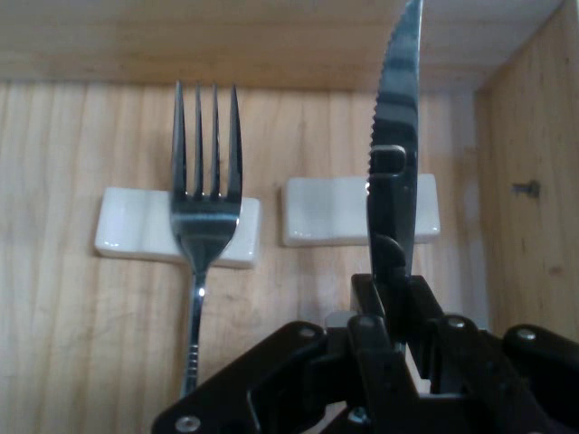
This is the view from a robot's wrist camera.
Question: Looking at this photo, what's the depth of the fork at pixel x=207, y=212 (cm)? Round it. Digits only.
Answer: 25

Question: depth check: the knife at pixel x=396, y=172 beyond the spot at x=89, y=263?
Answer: No.

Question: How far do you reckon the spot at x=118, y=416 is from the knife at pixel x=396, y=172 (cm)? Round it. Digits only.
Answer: 17

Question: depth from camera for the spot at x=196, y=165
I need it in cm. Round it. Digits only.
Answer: 25

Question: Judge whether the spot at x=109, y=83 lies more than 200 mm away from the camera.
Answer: Yes.

